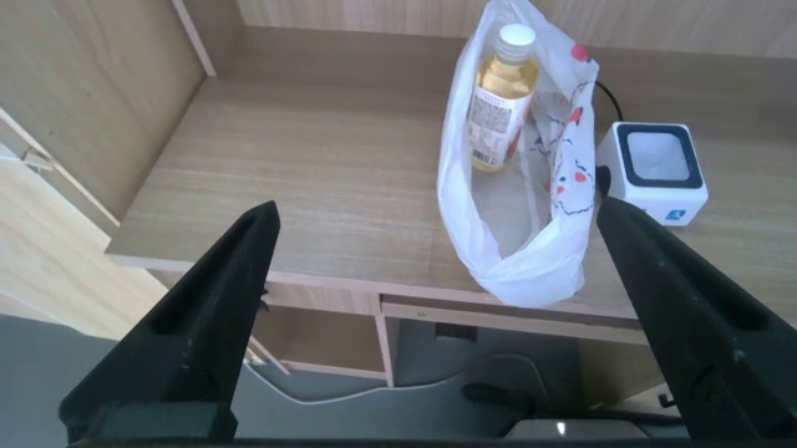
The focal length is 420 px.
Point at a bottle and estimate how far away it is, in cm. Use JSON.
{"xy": [507, 75], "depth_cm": 41.2}
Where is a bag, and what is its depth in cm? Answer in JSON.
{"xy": [516, 212], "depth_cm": 49.1}
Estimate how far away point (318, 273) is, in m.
0.44
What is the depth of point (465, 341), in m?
1.08
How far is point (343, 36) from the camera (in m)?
0.68
